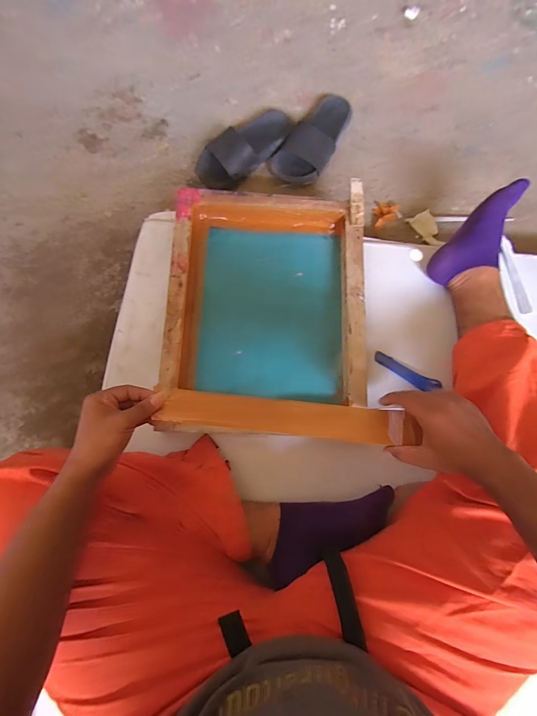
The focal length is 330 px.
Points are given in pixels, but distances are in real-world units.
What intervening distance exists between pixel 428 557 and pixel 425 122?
0.971 metres

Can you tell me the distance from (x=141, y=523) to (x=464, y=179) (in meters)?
1.018

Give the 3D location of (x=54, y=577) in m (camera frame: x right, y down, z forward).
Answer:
(-0.220, 0.226, 0.342)

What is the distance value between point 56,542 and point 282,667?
0.264m

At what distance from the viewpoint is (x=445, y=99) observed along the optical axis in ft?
2.816

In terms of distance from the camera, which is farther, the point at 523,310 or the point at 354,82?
the point at 354,82

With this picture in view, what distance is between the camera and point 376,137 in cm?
82.5

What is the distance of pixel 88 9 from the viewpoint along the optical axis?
2.736ft

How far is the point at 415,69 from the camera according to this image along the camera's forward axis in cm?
87.1

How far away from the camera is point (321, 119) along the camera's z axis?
2.554ft

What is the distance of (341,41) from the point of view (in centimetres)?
86.6

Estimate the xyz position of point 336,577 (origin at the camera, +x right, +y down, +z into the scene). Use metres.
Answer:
(0.086, 0.276, 0.419)

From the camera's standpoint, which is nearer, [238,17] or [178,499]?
[178,499]

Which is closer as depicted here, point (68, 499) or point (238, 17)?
point (68, 499)

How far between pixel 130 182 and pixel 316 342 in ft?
1.867

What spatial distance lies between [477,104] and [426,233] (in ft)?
1.348

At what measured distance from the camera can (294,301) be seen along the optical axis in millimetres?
670

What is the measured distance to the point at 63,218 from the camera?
0.729 metres

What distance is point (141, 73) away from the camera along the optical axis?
2.690 ft

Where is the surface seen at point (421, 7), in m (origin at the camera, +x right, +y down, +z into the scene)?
(0.413, -0.948, 0.900)

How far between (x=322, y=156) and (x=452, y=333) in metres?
0.492

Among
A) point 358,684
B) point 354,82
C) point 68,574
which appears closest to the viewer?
point 358,684

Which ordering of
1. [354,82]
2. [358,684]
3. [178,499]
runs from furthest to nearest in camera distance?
[354,82], [178,499], [358,684]
